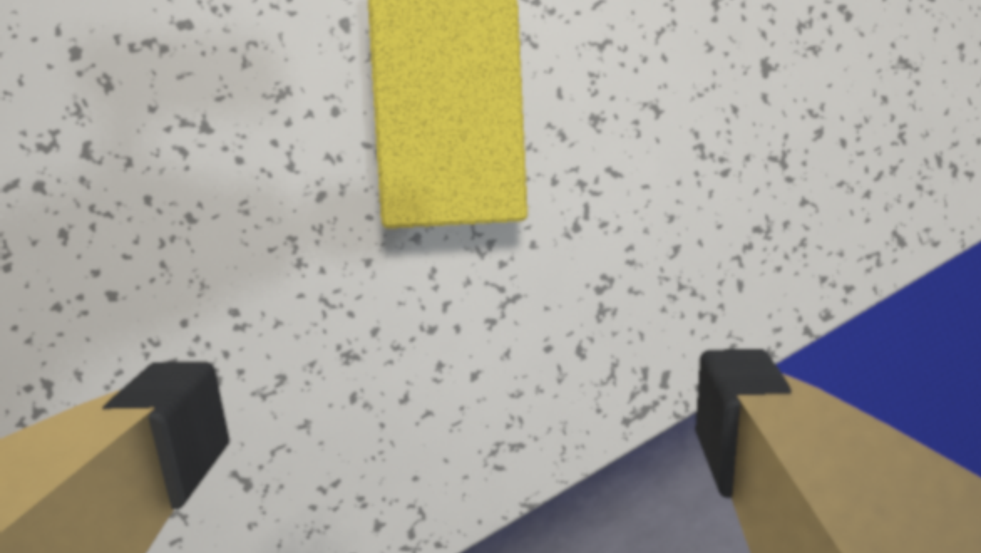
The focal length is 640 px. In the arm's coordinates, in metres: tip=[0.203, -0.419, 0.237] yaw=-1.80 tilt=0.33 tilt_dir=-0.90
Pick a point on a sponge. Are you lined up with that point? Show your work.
Sponge: pixel (447, 109)
Going straight down, the gripper lands at: (423, 266)
Offset right in the picture: about 0.013 m
Offset up in the picture: about 0.072 m
Picture right, in the arm's axes = (cos(yaw), sin(yaw)) = (cos(-1.80), sin(-1.80)) = (-0.227, -0.974)
Picture up, in the arm's axes = (-sin(yaw), cos(yaw)) = (0.974, -0.227)
Move = offset right * picture right + offset up * picture up = 0.013 * (-0.227, -0.974) + 0.072 * (0.974, -0.227) = (0.067, -0.029) m
Target = tip + move = (0.203, -0.419) + (0.067, -0.029) = (0.270, -0.448) m
Length of the move = sqrt(0.067^2 + (-0.029)^2) = 0.073 m
Lined up (within 0.02 m)? 0.073 >= 0.02, so no
